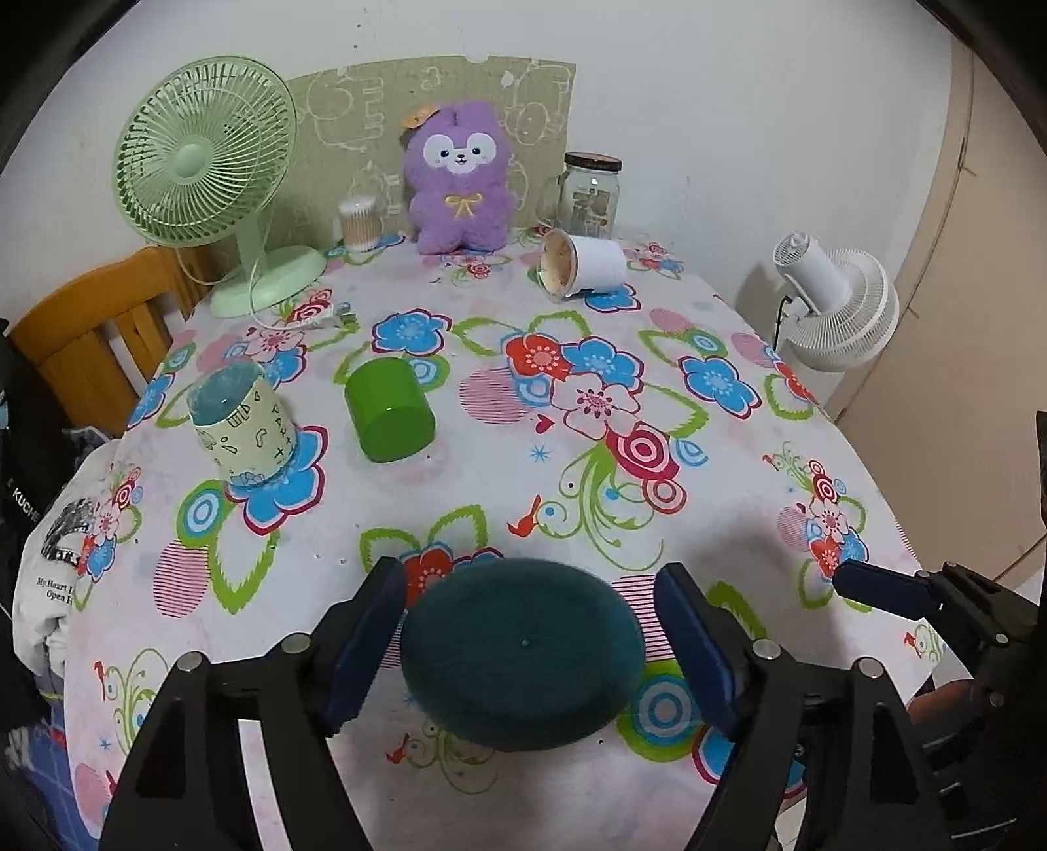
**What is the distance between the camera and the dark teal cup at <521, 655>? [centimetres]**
8.7 cm.

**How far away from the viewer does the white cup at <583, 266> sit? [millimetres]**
363 mm.

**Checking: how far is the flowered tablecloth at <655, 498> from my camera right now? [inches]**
9.8 in.

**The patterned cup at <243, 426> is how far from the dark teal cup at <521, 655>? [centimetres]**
21.0 cm.

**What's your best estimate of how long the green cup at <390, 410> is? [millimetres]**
66 mm.

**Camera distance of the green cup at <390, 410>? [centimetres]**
22.2 cm.

